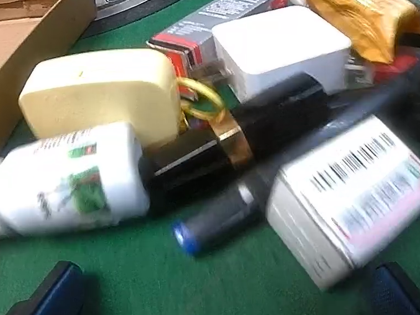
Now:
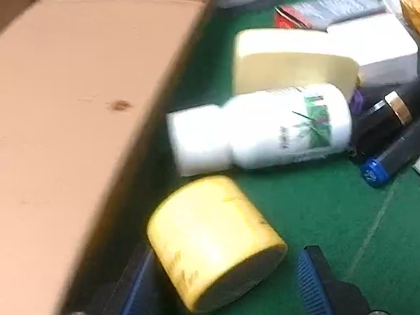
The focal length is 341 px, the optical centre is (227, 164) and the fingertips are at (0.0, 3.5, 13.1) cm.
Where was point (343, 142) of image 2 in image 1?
[132, 203]
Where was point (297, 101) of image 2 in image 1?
[64, 155]
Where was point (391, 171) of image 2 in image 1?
[206, 241]
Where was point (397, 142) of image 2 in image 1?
[220, 197]
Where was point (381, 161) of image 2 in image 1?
[190, 227]
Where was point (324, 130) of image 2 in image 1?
[95, 192]
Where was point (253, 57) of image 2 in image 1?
[31, 97]
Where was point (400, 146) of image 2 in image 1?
[222, 204]
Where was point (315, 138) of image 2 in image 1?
[83, 203]
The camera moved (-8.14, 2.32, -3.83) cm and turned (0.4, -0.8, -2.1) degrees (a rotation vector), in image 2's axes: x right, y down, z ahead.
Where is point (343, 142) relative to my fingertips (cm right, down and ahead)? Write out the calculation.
Match in image 1: (132, 203)
Lens distortion: small
With the camera's turn undone = (132, 203) rotated by (-0.4, 0.8, 2.1) degrees = (136, 202)
Shift in x = 136 - 343 = -207 px
Pixels from centre = 136 - 227 = -91 px
Depth = (focal length * move right - pixels from centre * move ahead) / shift = (341 * (-8.14) - (-91) * (-3.83)) / (-207) = (-2775.74 - 348.53) / (-207) = -3124.27 / (-207) = 15.1 cm
Right of the camera ≈ 5.4 cm
Down from the camera ≈ -1.0 cm
From the fingertips = (right, down, depth) - fingertips = (5.4, -1.0, 15.1) - (0.0, 3.5, 13.1) = (5.4, -4.5, 2.0) cm
Between the fingers? no
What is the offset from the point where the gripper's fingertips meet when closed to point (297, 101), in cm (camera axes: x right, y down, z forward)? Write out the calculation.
Match in image 1: (64, 155)
Lens distortion: noticeable, but triangulation still works here
With the camera's turn undone = (64, 155) rotated by (-0.4, 0.8, 2.1) degrees = (70, 152)
Shift in x = 70 - 297 = -227 px
Pixels from centre = 70 - 227 = -157 px
Depth = (focal length * move right - pixels from centre * move ahead) / shift = (341 * (-8.14) - (-157) * (-3.83)) / (-227) = (-2775.74 - 601.31) / (-227) = -3377.05 / (-227) = 14.9 cm
Right of the camera ≈ 3.2 cm
Down from the camera ≈ -2.9 cm
From the fingertips = (right, down, depth) - fingertips = (3.2, -2.9, 14.9) - (0.0, 3.5, 13.1) = (3.2, -6.4, 1.8) cm
Between the fingers? no
